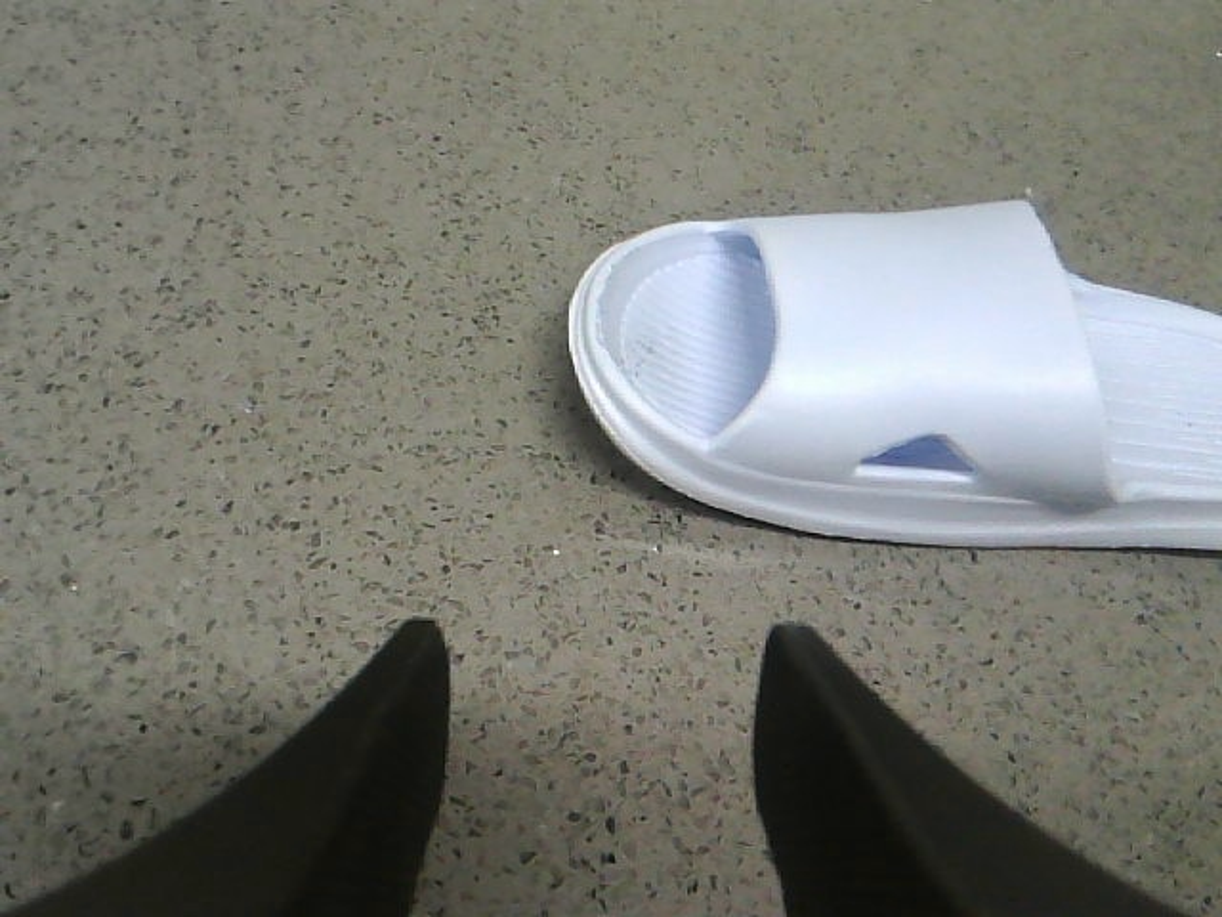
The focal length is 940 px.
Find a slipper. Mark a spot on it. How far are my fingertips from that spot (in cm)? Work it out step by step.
Where the fingertips would meet: at (609, 688), depth ~ 11.6 cm
Slipper: at (888, 377), depth ~ 22.7 cm
Forward = object depth - fingertip depth = 22.7 - 11.6 = 11.1 cm
Right of the fingertips ~ 6.7 cm
Down from the fingertips ~ -4.3 cm
Distance = sqrt(forward**2 + right**2 + down**2) = sqrt(11.1**2 + 6.7**2 + (-4.3)**2) = 13.7 cm
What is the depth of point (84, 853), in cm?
17.7
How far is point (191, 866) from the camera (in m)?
0.064
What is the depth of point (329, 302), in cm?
26.1
